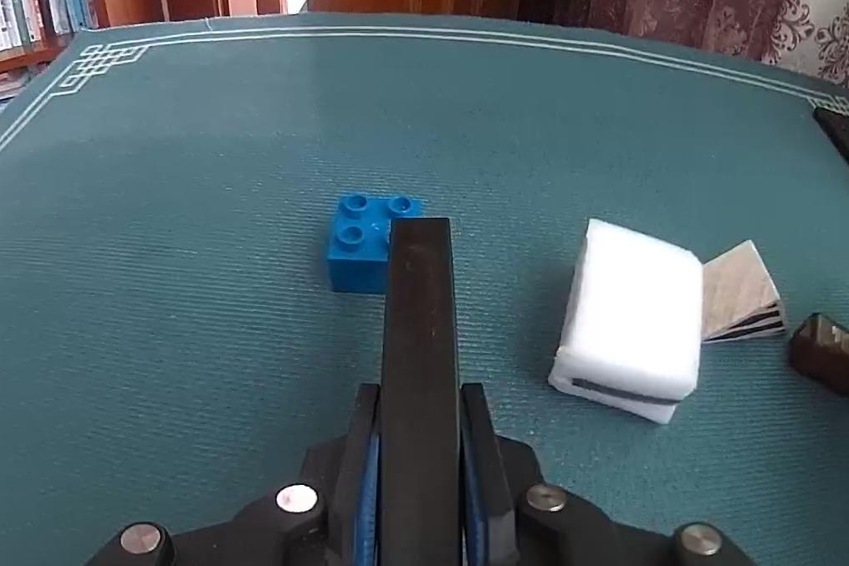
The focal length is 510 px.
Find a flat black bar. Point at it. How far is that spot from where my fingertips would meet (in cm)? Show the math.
Where the fingertips would meet: at (417, 402), depth ~ 13.1 cm
Flat black bar: at (420, 350), depth ~ 10.8 cm
Ahead = object depth - fingertip depth = 10.8 - 13.1 = -2.3 cm
Right of the fingertips ~ 0.1 cm
Down from the fingertips ~ -1.8 cm
Straight-line distance = sqrt(ahead**2 + right**2 + down**2) = sqrt((-2.3)**2 + 0.1**2 + (-1.8)**2) = 2.9 cm
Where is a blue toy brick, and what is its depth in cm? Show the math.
Pixel: (365, 246)
Edges: (363, 293), (380, 197)
Span in the image = sqrt((380 - 363)**2 + (293 - 197)**2) = 97 px
True span ~ 3.6 cm
Depth = focal length * true span / span in the image = 510 * 3.6 / 97 = 18.9 cm
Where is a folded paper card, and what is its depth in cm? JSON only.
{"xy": [742, 296], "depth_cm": 16.7}
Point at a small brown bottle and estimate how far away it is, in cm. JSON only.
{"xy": [838, 354], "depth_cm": 15.2}
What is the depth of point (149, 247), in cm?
19.9
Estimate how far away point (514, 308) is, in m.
0.186
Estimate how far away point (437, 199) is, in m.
0.226
